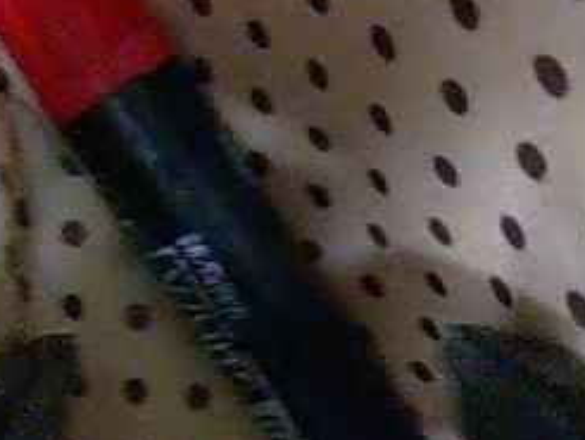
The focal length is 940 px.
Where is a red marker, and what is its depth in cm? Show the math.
Position in the image: (186, 224)
Edges: (170, 288), (278, 214)
Apparent span = sqrt((278 - 170)**2 + (288 - 214)**2) = 131 px
Actual span ~ 1.6 cm
Depth = focal length * actual span / apparent span = 940 * 1.6 / 131 = 11.5 cm
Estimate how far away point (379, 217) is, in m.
0.117
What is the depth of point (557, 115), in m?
0.089
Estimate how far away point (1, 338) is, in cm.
11.0
